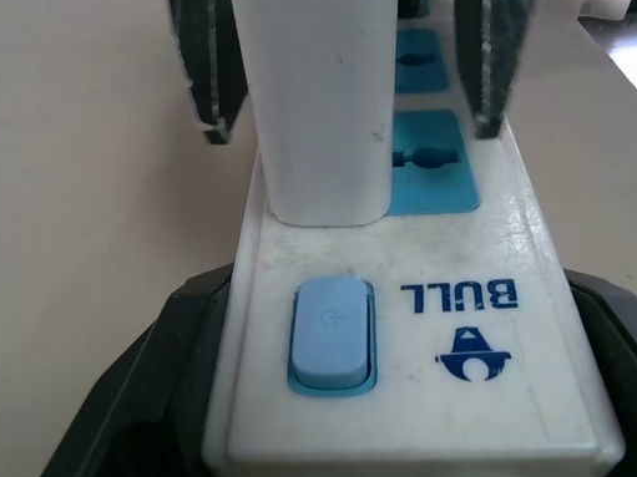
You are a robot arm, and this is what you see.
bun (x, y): Not visible.
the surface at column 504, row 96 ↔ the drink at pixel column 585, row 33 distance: Drink not found.
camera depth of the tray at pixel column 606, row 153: No tray in this image.
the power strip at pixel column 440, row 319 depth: 3.0 inches.
